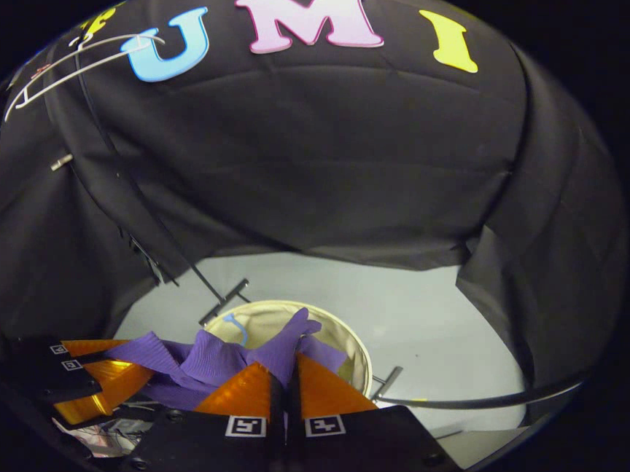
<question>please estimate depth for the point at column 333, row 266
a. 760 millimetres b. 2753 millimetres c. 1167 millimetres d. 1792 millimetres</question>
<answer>c</answer>
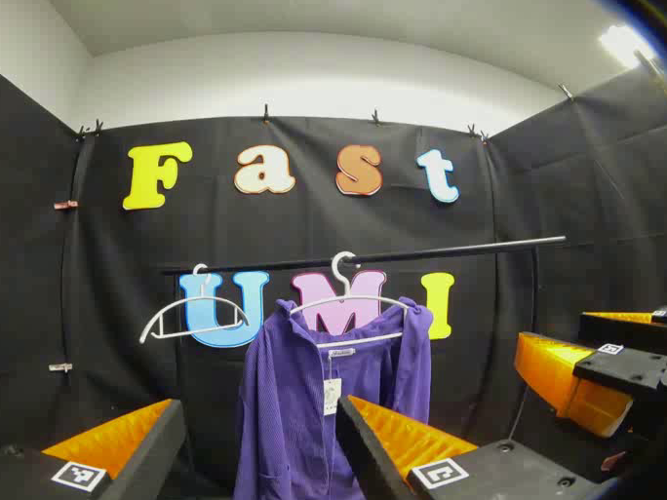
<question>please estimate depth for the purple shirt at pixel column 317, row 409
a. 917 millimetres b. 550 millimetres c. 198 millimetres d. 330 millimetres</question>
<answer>b</answer>
